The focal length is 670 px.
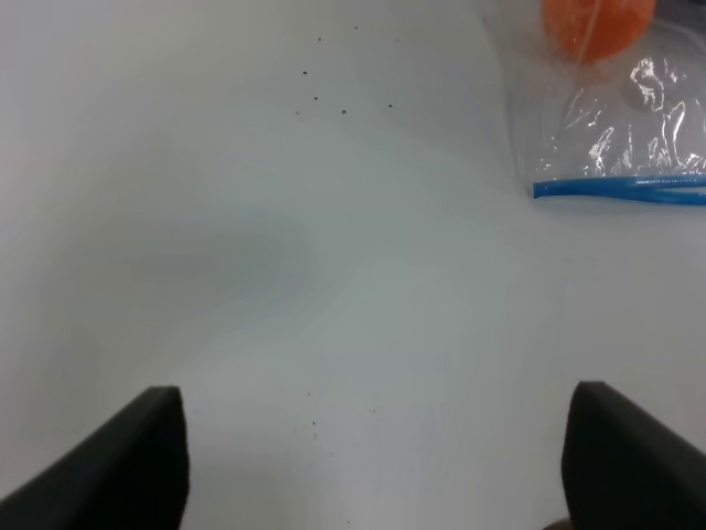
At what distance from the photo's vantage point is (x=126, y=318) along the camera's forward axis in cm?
40.9

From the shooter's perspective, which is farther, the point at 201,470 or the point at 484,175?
the point at 484,175

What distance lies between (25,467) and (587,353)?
31.3cm

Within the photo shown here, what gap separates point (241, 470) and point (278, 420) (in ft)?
0.107

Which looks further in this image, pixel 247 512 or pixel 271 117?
pixel 271 117

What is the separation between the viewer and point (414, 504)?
1.139 feet

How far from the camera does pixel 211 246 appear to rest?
438 millimetres

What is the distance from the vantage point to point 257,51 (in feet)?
1.733

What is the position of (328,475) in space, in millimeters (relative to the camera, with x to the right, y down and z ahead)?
(-12, 112, 354)

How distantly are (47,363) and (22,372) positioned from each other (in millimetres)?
14

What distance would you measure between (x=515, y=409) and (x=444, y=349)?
5.2cm

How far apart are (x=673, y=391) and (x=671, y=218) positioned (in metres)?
0.129

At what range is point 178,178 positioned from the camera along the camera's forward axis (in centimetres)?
46.9

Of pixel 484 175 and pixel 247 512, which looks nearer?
pixel 247 512

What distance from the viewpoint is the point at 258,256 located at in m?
0.434

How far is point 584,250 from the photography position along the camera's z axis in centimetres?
43.4

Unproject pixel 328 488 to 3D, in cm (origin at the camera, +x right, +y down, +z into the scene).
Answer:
(-1.2, 11.8, 35.1)

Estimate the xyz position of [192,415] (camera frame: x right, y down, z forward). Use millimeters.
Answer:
(-88, 85, 373)

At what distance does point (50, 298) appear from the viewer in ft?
1.370

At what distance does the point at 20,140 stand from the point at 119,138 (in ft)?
0.230

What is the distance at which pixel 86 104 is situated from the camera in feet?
1.645
